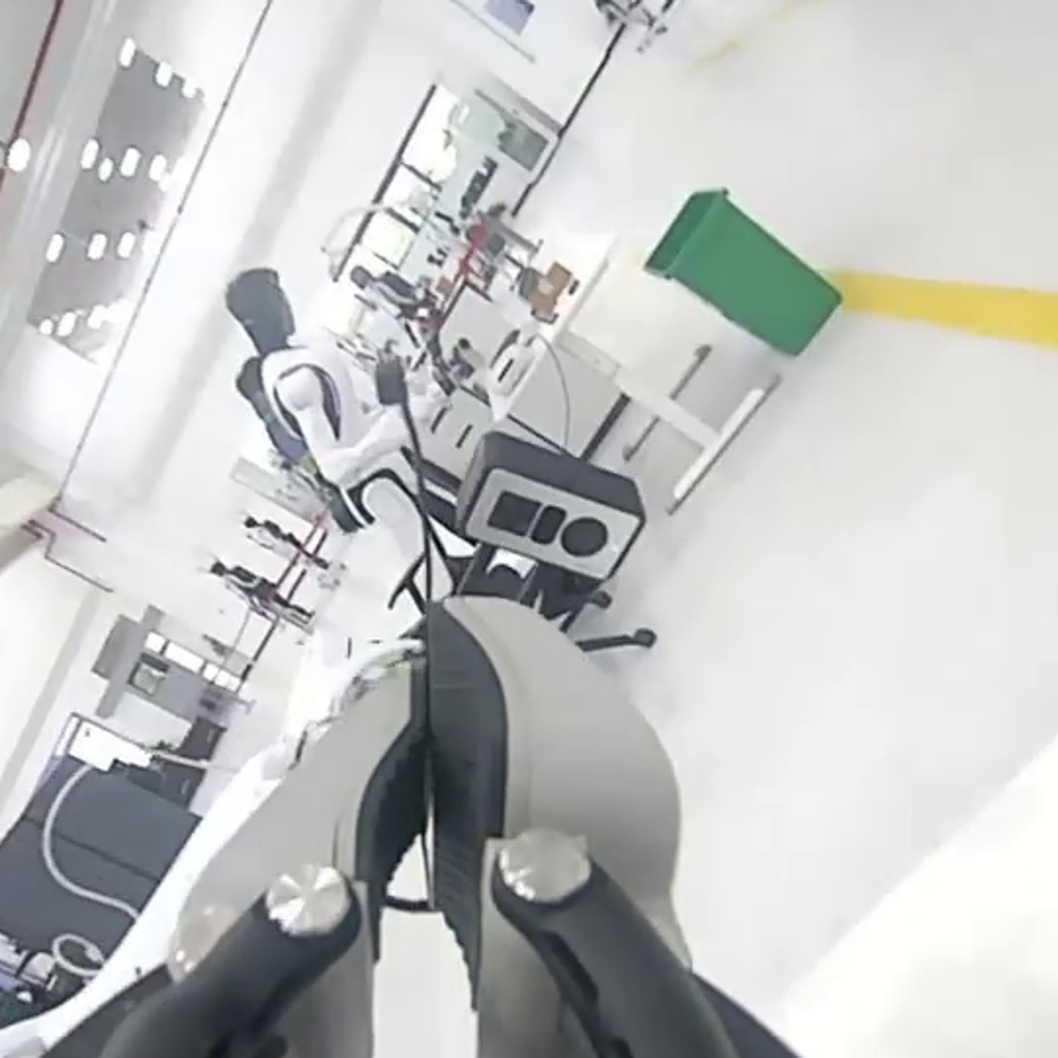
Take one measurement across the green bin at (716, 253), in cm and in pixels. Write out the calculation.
True size ≈ 49.2 cm
Opposite edges: (674, 223), (823, 323)
Size in pixels = √((823 − 674)² + (323 − 223)²) = 179 px
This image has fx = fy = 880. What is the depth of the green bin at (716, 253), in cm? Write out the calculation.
Depth = focal length × true size / size in pixels = 880 × 49.2 / 179 = 241.9 cm
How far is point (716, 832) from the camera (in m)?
1.710
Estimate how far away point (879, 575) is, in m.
1.653
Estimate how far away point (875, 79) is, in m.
2.913
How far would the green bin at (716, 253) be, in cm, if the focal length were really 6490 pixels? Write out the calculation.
Depth = focal length × true size / size in pixels = 6490 × 49.2 / 179 = 1783.8 cm
